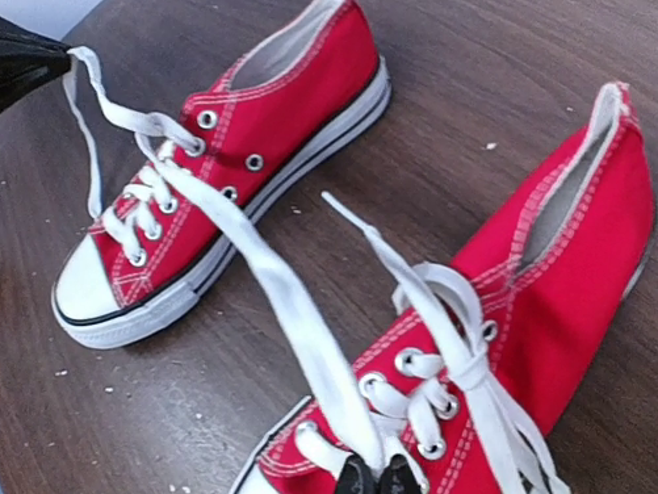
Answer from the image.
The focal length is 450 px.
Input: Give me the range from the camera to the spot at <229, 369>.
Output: around 225 millimeters
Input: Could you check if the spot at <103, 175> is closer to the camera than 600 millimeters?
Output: yes
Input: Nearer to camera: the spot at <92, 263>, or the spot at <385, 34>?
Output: the spot at <92, 263>
